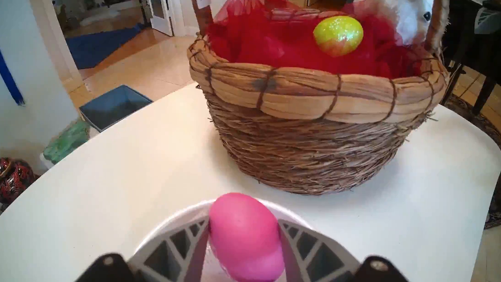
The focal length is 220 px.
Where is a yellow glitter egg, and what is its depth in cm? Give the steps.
Position in the image: (339, 35)
Edges: (333, 16), (344, 55)
Span in the image = sqrt((344 - 333)^2 + (55 - 16)^2) = 41 px
Actual span: about 3.4 cm
Depth = focal length * actual span / span in the image = 220 * 3.4 / 41 = 18.2 cm
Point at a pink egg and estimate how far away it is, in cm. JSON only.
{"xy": [246, 238], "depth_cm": 12.0}
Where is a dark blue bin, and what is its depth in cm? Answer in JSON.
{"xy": [116, 107], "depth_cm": 138.1}
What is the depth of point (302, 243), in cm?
10.2
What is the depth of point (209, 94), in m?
0.18
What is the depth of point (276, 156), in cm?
18.2
